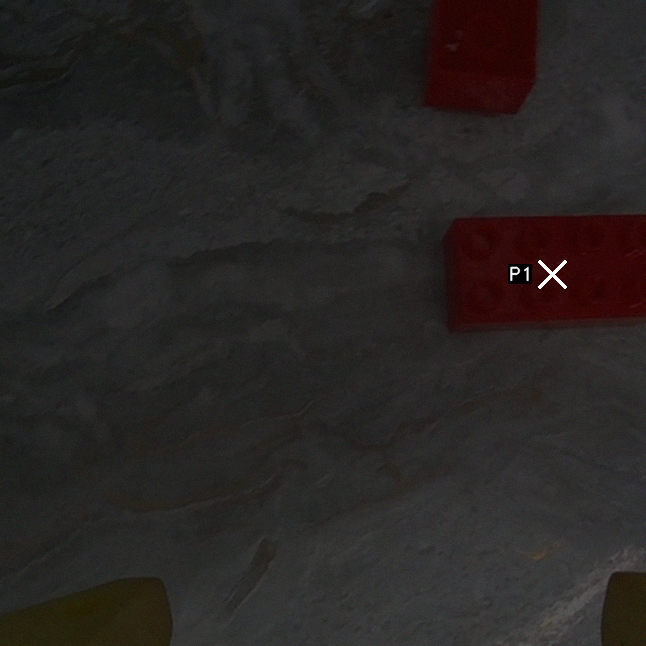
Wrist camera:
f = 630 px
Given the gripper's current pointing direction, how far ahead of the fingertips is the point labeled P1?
Approximately 11.3 cm.
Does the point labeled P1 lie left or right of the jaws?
Right.
